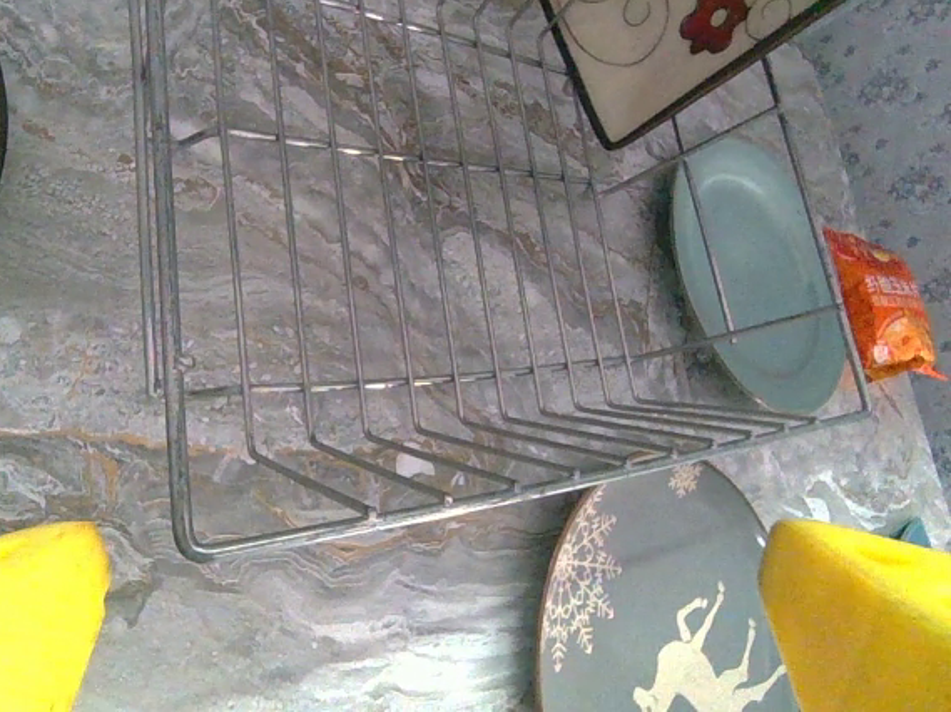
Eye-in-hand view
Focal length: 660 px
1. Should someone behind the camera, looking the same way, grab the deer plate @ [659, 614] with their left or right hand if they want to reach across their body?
left
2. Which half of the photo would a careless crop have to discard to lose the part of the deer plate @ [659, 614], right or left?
right
